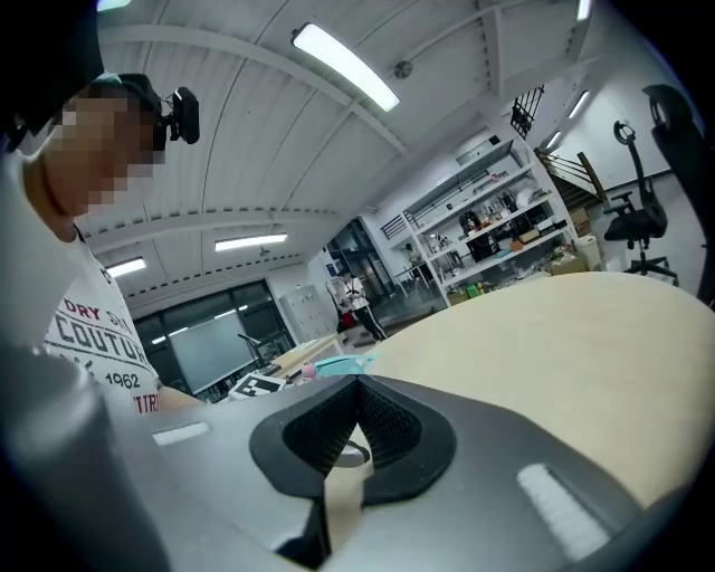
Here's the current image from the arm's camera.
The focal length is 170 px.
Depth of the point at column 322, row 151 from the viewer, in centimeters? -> Around 182.5cm.
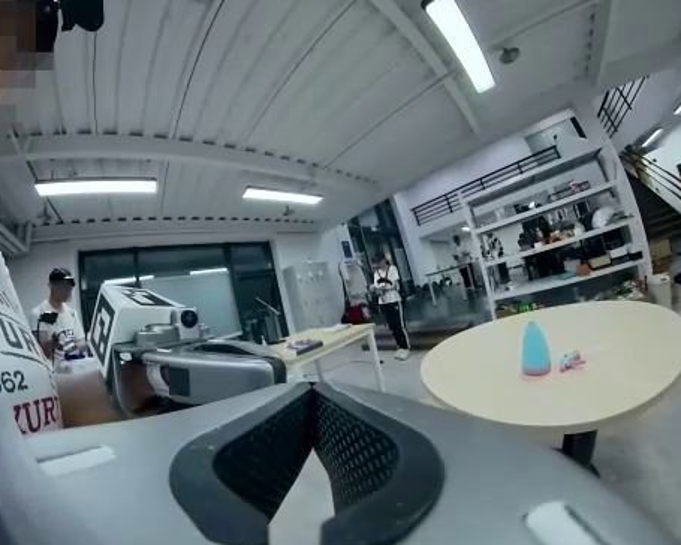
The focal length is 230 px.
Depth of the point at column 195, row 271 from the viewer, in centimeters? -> Around 361.5cm.
